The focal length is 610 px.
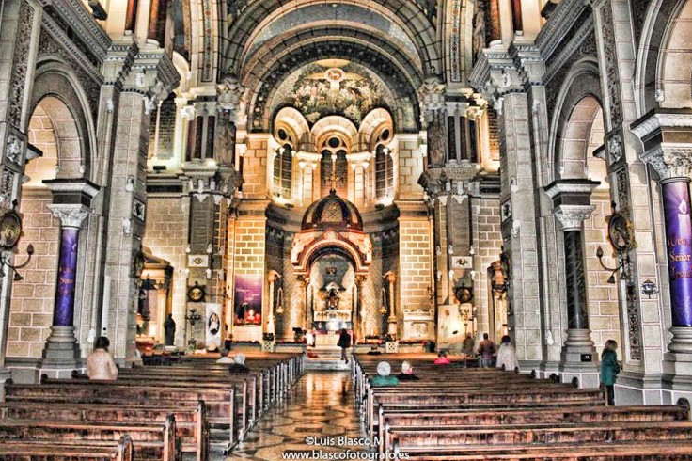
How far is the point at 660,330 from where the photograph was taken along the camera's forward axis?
8475mm

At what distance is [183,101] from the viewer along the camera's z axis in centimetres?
2363

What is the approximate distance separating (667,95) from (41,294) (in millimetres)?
11694

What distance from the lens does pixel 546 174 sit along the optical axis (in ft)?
41.6

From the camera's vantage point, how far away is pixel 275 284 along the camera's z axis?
29.9 metres

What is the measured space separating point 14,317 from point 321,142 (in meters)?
23.3

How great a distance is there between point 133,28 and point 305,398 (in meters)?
9.06

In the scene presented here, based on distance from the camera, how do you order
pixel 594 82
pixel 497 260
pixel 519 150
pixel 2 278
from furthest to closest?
pixel 497 260 → pixel 519 150 → pixel 594 82 → pixel 2 278

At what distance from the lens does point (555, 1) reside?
13.0m

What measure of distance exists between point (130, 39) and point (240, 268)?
605 inches

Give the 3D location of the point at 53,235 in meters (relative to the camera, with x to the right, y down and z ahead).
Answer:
(-6.03, 0.11, 12.57)

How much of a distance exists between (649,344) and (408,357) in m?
11.7

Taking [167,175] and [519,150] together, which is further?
[167,175]

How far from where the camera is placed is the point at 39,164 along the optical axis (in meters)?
12.7

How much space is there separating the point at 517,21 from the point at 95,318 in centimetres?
1104

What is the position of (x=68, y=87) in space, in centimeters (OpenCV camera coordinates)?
(-538, -276, 1184)

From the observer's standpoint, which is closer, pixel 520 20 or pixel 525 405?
pixel 525 405

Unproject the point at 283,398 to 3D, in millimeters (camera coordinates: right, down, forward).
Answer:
(-1396, 3746, 13630)

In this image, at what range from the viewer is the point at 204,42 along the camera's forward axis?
22.8m

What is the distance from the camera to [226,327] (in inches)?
958

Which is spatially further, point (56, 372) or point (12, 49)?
point (56, 372)

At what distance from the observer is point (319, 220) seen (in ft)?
88.2

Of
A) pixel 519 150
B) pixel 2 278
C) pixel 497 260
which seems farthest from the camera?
pixel 497 260
